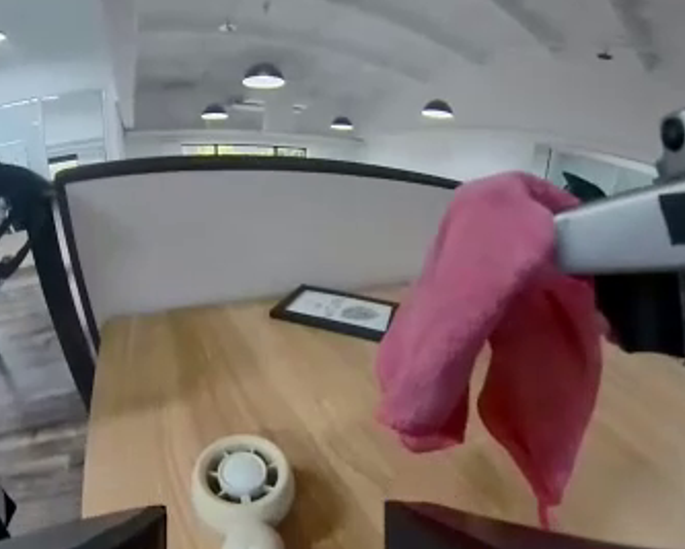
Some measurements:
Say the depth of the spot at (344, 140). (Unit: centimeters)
about 691.5 cm
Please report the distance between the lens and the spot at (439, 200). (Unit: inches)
about 31.5 in
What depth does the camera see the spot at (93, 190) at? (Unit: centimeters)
about 39.2 cm
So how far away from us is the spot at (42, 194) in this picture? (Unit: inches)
about 12.9 in
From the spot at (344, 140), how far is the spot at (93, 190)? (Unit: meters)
about 7.104 m
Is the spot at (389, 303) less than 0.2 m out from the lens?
no
